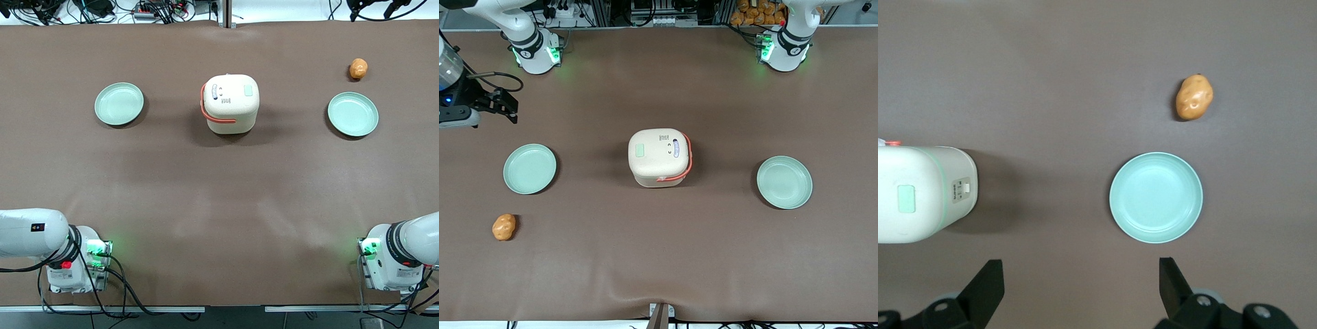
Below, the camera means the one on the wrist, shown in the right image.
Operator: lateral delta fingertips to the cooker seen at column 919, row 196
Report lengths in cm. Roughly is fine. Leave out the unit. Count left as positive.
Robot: 28
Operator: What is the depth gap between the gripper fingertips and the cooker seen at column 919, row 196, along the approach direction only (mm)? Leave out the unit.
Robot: 257
